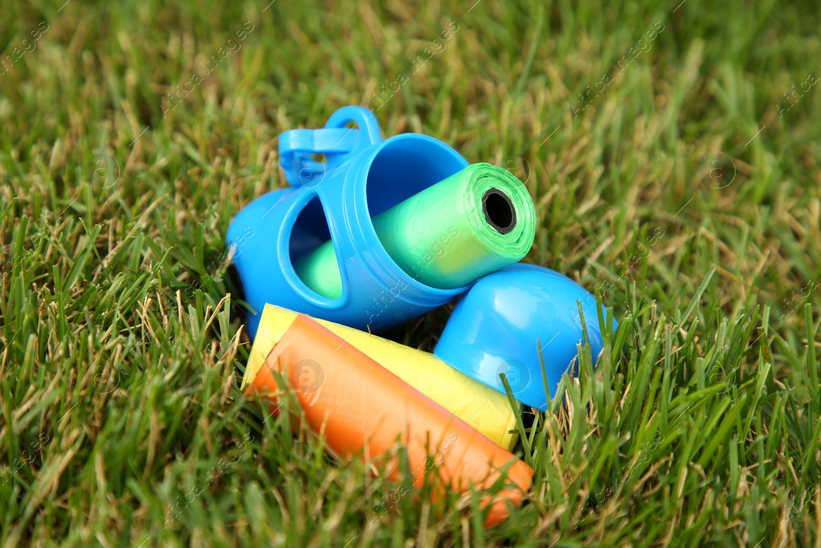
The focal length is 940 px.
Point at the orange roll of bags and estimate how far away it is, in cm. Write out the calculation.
Position in the image: (384, 415)
Edge pixels: (271, 351), (522, 494)
Size in pixels = √((522 - 271)² + (494 - 351)²) = 289 px
Physical size ≈ 5.5 cm
Distance from the camera = focal length × physical size / size in pixels = 940 × 5.5 / 289 = 17.9 cm
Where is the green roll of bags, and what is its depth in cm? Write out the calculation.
Position in the image: (443, 231)
Edge pixels: (299, 276), (532, 204)
Size in pixels = √((532 - 299)² + (276 - 204)²) = 244 px
Physical size ≈ 4.9 cm
Distance from the camera = focal length × physical size / size in pixels = 940 × 4.9 / 244 = 18.9 cm
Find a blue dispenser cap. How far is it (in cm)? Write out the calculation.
Position in the image: (521, 330)
Edge pixels: (435, 353), (603, 309)
Size in pixels = √((603 - 435)² + (353 - 309)²) = 174 px
Physical size ≈ 3.5 cm
Distance from the camera = focal length × physical size / size in pixels = 940 × 3.5 / 174 = 18.9 cm
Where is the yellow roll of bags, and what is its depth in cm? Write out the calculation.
Position in the image: (404, 368)
Edge pixels: (261, 321), (515, 417)
Size in pixels = √((515 - 261)² + (417 - 321)²) = 272 px
Physical size ≈ 5.4 cm
Distance from the camera = focal length × physical size / size in pixels = 940 × 5.4 / 272 = 18.7 cm
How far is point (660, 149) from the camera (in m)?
0.265
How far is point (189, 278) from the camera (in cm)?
21.3
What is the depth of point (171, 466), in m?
0.171
